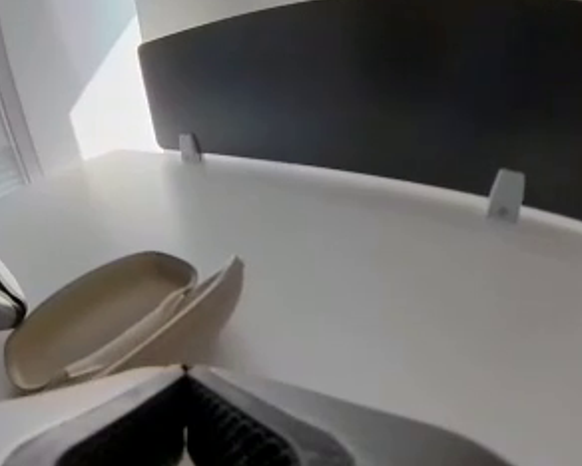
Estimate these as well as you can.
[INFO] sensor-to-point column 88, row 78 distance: 25 inches
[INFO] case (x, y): column 116, row 309
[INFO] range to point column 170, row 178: 20 inches
